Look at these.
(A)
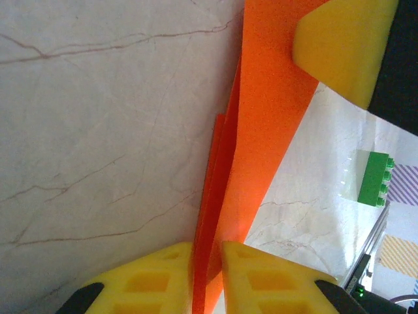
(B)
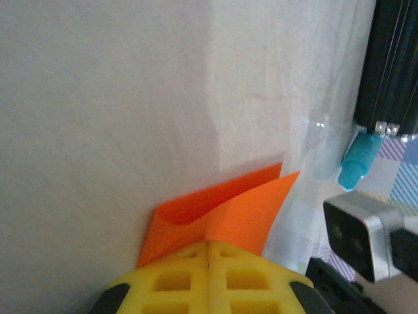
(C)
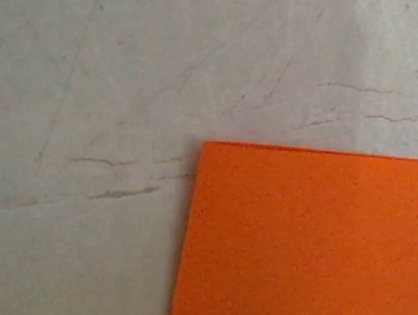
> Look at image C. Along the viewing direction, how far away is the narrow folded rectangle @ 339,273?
10.1 cm
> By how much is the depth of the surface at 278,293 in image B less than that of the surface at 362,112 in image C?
3.8 cm
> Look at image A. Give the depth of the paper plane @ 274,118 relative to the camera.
10.8 cm
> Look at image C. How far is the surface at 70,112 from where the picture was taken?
6.6 cm
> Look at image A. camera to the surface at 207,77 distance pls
8.7 cm
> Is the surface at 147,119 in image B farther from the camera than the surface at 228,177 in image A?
No
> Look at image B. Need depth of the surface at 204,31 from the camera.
6.7 cm
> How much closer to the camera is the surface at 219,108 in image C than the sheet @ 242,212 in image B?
3.1 cm
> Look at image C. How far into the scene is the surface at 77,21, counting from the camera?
6.5 cm
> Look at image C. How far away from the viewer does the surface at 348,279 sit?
10.3 cm
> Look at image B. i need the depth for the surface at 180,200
7.8 cm
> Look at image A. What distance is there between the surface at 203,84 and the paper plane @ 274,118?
3.8 cm
